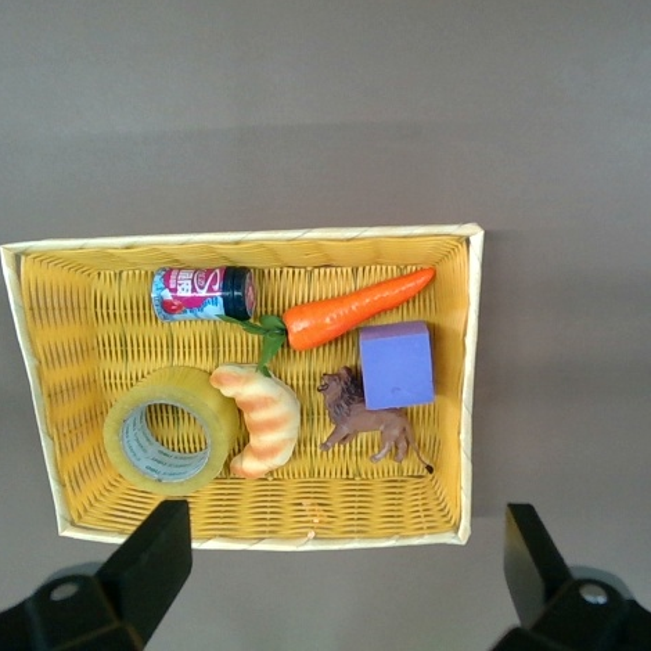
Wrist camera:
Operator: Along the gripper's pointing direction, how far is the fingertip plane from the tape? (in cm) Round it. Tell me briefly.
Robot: About 31 cm, forward only.
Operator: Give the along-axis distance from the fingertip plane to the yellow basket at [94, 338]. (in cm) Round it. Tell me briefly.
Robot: 36 cm.
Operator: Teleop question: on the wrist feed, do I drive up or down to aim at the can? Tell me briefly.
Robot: Shift up, then it points at the can.
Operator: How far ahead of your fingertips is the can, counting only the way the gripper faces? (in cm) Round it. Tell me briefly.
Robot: Around 30 cm forward.
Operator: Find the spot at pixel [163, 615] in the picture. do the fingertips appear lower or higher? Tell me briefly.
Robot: The fingertips are higher in the picture.
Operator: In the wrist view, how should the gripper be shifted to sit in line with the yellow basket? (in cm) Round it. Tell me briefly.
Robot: The move is 27 cm left and 0 cm up.
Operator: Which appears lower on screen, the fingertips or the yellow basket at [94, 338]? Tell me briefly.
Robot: The fingertips are lower in the picture.
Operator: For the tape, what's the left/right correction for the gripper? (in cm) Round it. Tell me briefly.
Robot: I'd say 19 cm left.
